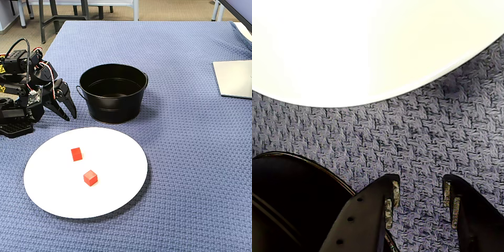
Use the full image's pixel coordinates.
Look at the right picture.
point (489, 53) observed depth	11.6 cm
Euclidean point (500, 98)–point (490, 115)	0.9 cm
point (477, 172) range from camera	13.3 cm
point (497, 184) to point (474, 88) straight line	4.9 cm
camera range to point (500, 98)	11.9 cm
point (474, 88) depth value	12.3 cm
range to point (481, 151)	12.9 cm
